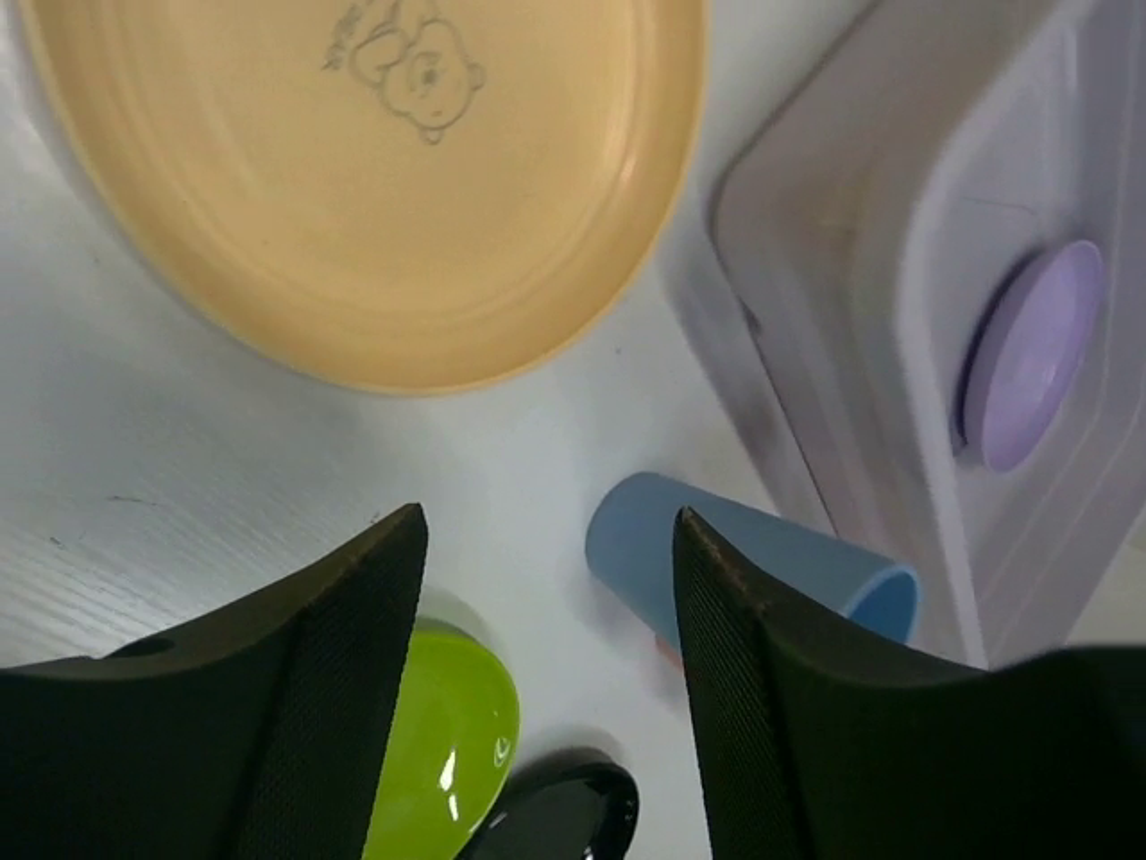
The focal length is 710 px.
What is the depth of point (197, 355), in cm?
20.0
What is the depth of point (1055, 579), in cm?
64.6
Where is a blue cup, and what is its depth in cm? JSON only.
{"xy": [846, 577], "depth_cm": 24.7}
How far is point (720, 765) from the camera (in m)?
0.10
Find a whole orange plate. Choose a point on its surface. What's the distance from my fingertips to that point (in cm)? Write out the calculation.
Where the fingertips would meet: pixel (544, 515), depth: about 14.9 cm
Whole orange plate: pixel (403, 192), depth: about 22.1 cm
Forward = object depth - fingertip depth = 22.1 - 14.9 = 7.2 cm
Right of the fingertips: about -4.7 cm
Down from the fingertips: about -9.3 cm
Straight-line distance = sqrt(forward^2 + right^2 + down^2) = sqrt(7.2^2 + (-4.7)^2 + (-9.3)^2) = 12.7 cm
